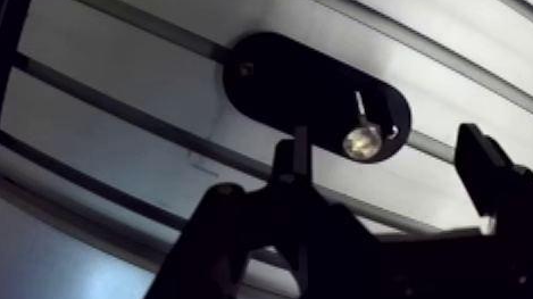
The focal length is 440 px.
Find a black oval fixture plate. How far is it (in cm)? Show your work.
Position in the image: (290, 86)
Opposite edges: (226, 59), (406, 139)
Size in pixels = sqrt((406 - 226)^2 + (139 - 59)^2) = 197 px
Real size ≈ 10.4 cm
Depth = focal length * real size / size in pixels = 440 * 10.4 / 197 = 23.2 cm
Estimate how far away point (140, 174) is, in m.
0.229
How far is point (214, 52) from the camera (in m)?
0.227
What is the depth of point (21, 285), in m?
0.219
